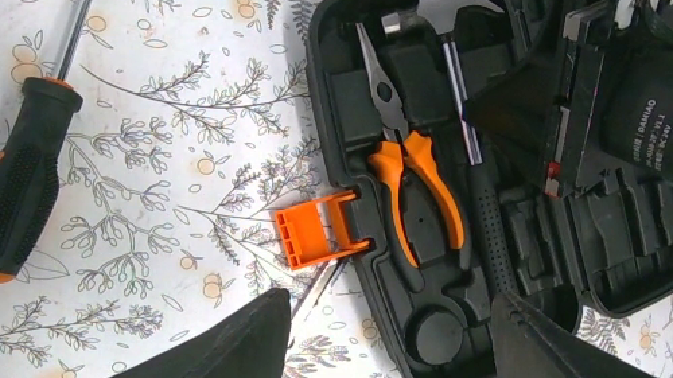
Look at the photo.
If objects are stored in an array ordered by image column, with index 0 at the left, which gets the last index: the black-and-orange screwdriver near (14, 194) or the pliers near (405, 145)?
=> The pliers.
Scanning the picture left to right like English text, which would you reach first, the black-and-orange screwdriver near (14, 194) or the hammer near (439, 6)?
=> The black-and-orange screwdriver.
For the hammer near (439, 6) to come late in a sideways sweep across the picture, which side should the sweep start on, left or right?
=> Left.
If your eyes travel up the frame, which of the pliers near (405, 145) or the hammer near (439, 6) is the final one they meet?
=> The hammer.
